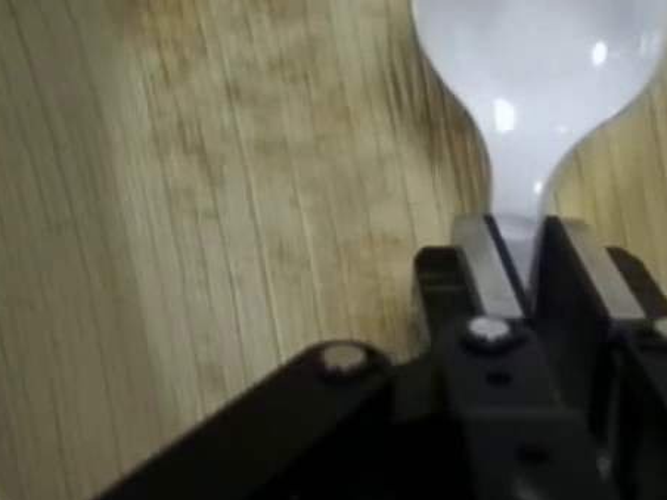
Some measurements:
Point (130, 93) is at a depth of 0.193 m.
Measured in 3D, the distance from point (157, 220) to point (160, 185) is 0.008 m.
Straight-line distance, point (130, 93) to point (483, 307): 0.091 m.
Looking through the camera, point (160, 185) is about 0.200 m away.
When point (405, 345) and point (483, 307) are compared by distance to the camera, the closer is point (483, 307).
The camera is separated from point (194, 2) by 0.182 m.
